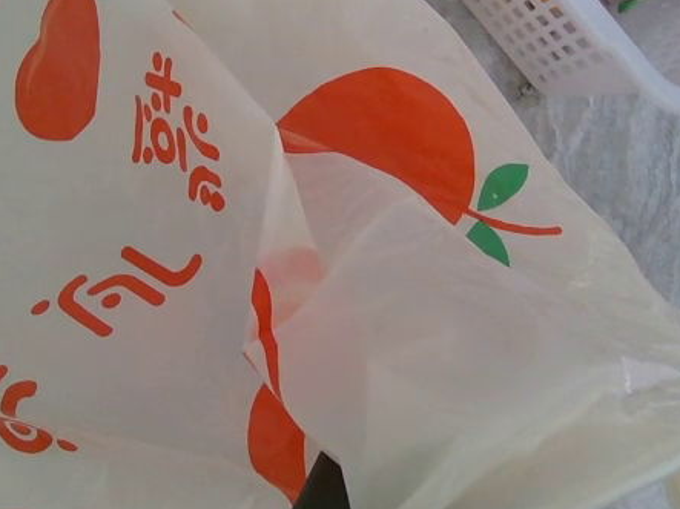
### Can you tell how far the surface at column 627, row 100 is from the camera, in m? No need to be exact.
0.40 meters

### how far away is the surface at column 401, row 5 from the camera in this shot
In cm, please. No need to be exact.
18 centimeters

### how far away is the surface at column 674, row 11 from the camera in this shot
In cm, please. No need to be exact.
36 centimeters

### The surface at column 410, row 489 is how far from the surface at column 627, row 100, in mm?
400 millimeters

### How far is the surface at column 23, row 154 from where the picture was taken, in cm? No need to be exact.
25 centimeters

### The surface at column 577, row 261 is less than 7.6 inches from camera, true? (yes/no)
Yes

